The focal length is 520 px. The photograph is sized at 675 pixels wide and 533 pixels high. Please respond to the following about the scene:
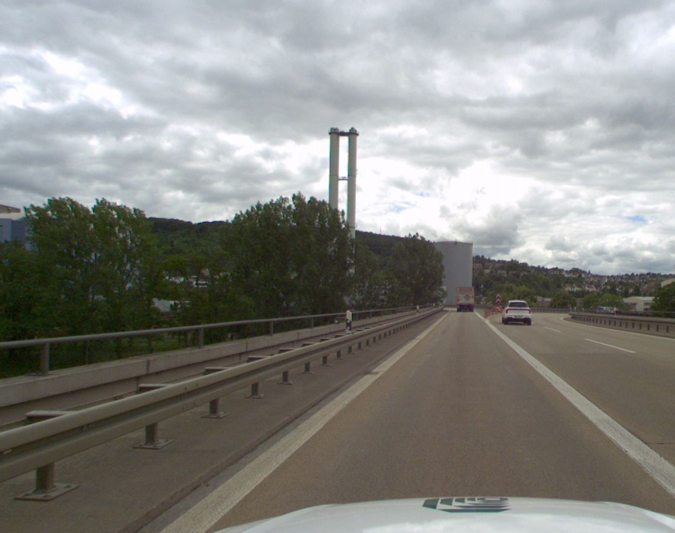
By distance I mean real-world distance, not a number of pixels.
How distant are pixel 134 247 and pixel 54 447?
3344 inches

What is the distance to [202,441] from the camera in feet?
19.0

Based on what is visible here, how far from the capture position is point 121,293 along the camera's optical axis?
85.2 metres

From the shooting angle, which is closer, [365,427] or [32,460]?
[32,460]

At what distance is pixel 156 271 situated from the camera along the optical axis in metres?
85.6

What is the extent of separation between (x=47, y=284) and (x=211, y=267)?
2036cm

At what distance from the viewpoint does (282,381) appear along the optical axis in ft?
31.4

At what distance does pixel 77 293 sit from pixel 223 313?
17.9 m

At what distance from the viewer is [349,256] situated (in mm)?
81100

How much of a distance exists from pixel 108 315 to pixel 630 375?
83502 mm

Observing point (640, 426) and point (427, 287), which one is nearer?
point (640, 426)

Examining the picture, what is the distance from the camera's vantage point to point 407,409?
7338mm

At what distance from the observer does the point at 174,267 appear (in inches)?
3226

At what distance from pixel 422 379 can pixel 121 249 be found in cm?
8310

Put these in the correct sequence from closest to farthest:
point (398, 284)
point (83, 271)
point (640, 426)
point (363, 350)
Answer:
point (640, 426), point (363, 350), point (398, 284), point (83, 271)

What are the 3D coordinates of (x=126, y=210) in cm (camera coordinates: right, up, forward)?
(-2899, 769, 8565)

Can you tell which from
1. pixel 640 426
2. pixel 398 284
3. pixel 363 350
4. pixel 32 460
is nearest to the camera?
pixel 32 460

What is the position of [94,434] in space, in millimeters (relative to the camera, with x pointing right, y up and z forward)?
(-1724, -1249, 4335)

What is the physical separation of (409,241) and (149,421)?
76063mm

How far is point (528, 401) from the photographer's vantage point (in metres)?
7.43

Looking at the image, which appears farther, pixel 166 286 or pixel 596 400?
pixel 166 286

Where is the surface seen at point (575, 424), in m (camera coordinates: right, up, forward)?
(2.95, -1.93, 5.89)

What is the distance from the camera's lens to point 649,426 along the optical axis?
549cm
